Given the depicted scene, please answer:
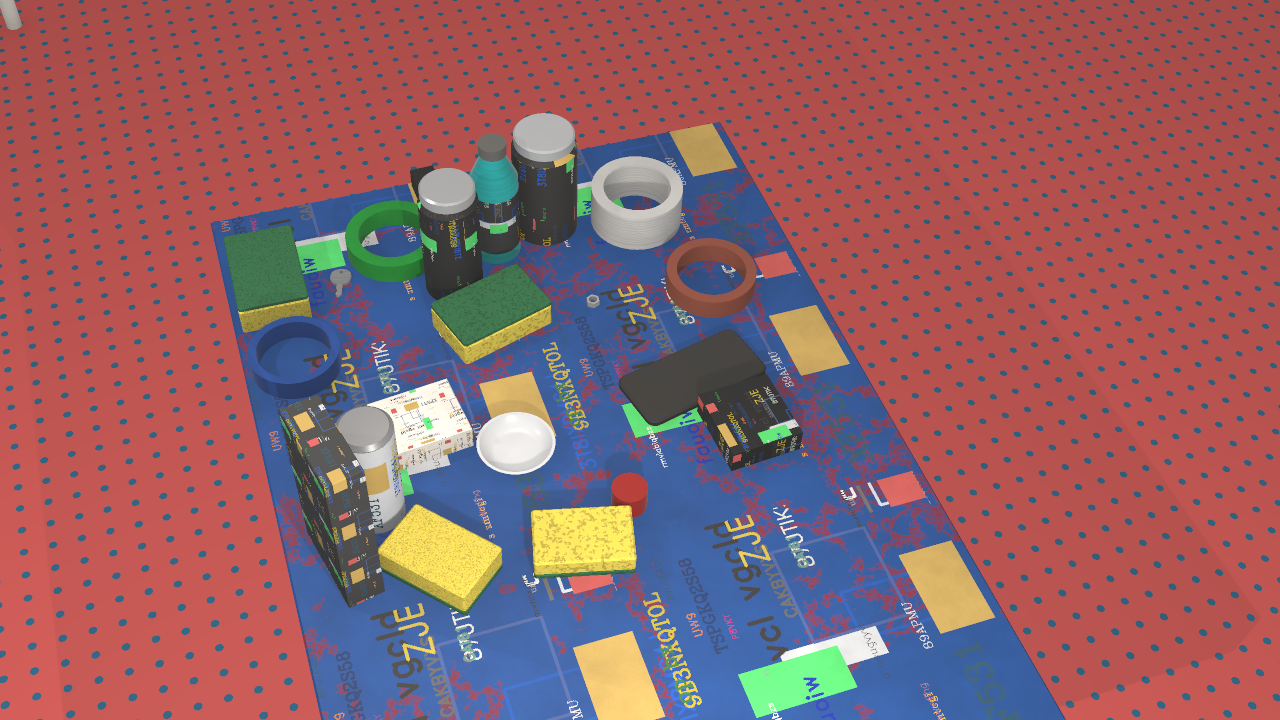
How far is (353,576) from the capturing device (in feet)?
4.276

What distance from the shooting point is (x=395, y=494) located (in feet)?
4.452

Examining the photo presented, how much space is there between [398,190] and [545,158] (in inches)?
9.30

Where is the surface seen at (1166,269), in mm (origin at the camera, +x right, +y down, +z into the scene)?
(904, -155, 2523)

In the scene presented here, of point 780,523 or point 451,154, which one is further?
point 451,154

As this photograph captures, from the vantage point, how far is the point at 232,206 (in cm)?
253.9

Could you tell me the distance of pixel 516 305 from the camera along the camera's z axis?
154.2 cm

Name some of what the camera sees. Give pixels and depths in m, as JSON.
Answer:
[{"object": "jar", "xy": [449, 231], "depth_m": 1.497}]

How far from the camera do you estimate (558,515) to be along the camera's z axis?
4.526ft

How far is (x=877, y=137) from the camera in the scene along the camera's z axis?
2.724 m

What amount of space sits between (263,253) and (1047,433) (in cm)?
127.1

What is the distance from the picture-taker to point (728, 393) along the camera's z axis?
148.2 centimetres

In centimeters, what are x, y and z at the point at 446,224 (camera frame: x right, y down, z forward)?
(-19.6, -13.7, 149.0)

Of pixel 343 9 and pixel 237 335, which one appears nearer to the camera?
pixel 237 335

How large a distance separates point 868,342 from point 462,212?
105.9cm

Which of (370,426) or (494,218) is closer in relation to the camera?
(370,426)

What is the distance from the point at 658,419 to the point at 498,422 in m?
0.161

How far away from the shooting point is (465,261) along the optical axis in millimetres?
1537
